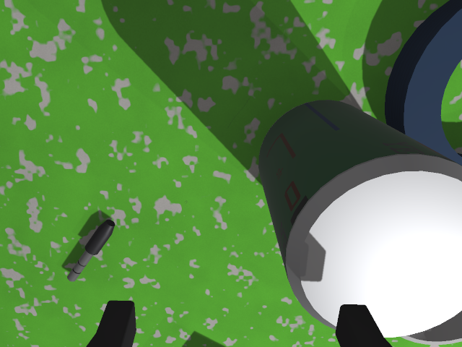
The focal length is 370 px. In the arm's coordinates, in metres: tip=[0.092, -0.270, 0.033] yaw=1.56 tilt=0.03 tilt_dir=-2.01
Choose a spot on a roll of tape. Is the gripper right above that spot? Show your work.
Roll of tape: pixel (431, 76)
Spot straight below the gripper: (229, 176)
Gap right in the image ≈ 0.098 m
Gap up in the image ≈ 0.067 m
Image right, in the arm's axes = (cos(yaw), sin(yaw)) = (cos(1.56), sin(1.56)) = (0.011, 1.000)
Image up, in the arm's axes = (-sin(yaw), cos(yaw)) = (-1.000, 0.011)
Move = gap right * image right + gap up * image up = 0.098 * (0.011, 1.000) + 0.067 * (-1.000, 0.011) = (-0.066, 0.099) m
New position = tip + move = (0.092, -0.270) + (-0.066, 0.099) = (0.026, -0.171) m
Length of the move = sqrt((-0.066)^2 + 0.099^2) = 0.119 m
Lined up (within 0.02 m)? 0.119 >= 0.02, so no
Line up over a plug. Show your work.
Plug: pixel (92, 248)
Spot straight below the gripper: (229, 176)
Gap right in the image ≈ -0.088 m
Gap up in the image ≈ -0.050 m
Image right, in the arm's axes = (cos(yaw), sin(yaw)) = (cos(1.56), sin(1.56)) = (0.011, 1.000)
Image up, in the arm's axes = (-sin(yaw), cos(yaw)) = (-1.000, 0.011)
Move = gap right * image right + gap up * image up = -0.088 * (0.011, 1.000) + (-0.050) * (-1.000, 0.011) = (0.049, -0.089) m
New position = tip + move = (0.092, -0.270) + (0.049, -0.089) = (0.141, -0.359) m
Length of the move = sqrt(0.049^2 + (-0.089)^2) = 0.102 m
Lined up already (within 0.02 m)? 0.102 >= 0.02, so no
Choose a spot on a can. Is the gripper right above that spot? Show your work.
Can: pixel (375, 219)
Spot straight below the gripper: (229, 176)
Gap right in the image ≈ 0.044 m
Gap up in the image ≈ 0.029 m, after correcting for the viewing angle (in raw pixels, the point is below the landing spot)
Image right, in the arm's axes = (cos(yaw), sin(yaw)) = (cos(1.56), sin(1.56)) = (0.011, 1.000)
Image up, in the arm's axes = (-sin(yaw), cos(yaw)) = (-1.000, 0.011)
Move = gap right * image right + gap up * image up = 0.044 * (0.011, 1.000) + 0.029 * (-1.000, 0.011) = (-0.029, 0.044) m
New position = tip + move = (0.092, -0.270) + (-0.029, 0.044) = (0.063, -0.226) m
Length of the move = sqrt((-0.029)^2 + 0.044^2) = 0.053 m
Lined up (within 0.02 m)? 0.053 >= 0.02, so no
